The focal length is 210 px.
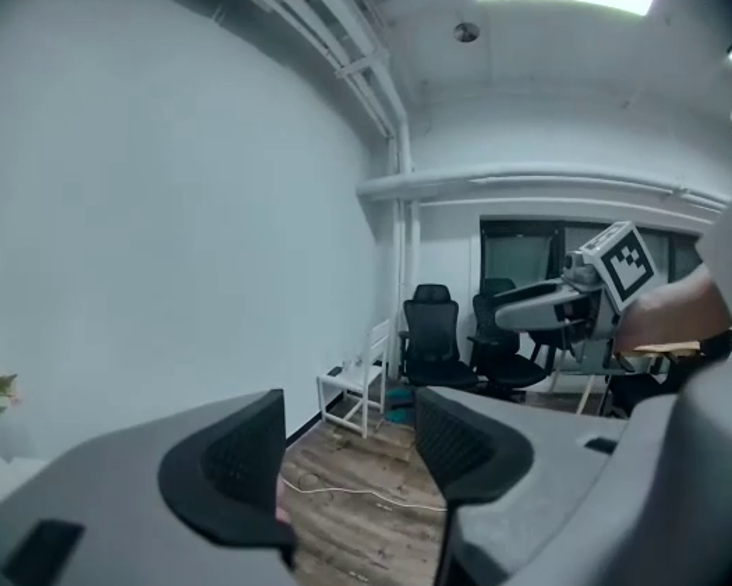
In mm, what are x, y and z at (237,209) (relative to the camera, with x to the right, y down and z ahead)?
(-641, -420, 903)

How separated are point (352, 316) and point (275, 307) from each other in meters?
0.951

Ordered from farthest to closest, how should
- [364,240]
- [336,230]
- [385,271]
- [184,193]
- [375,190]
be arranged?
[385,271], [364,240], [375,190], [336,230], [184,193]

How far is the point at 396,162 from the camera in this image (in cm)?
203.2

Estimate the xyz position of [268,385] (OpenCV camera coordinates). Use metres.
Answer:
(-0.581, 0.564, 1.126)

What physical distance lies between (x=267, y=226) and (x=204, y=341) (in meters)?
0.689

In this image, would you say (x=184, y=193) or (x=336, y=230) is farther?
(x=336, y=230)

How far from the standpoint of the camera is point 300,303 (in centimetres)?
136.7

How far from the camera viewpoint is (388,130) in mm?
1937

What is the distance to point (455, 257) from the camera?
84.98 inches

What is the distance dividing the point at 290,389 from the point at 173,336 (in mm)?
848

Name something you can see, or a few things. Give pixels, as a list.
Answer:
- white chair [356,391]

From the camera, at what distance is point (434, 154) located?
1977 mm

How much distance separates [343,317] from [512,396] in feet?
5.863

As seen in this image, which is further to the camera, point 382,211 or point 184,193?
point 382,211

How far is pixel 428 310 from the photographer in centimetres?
198.7

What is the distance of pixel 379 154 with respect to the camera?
2253 millimetres

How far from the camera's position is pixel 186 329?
2.328ft
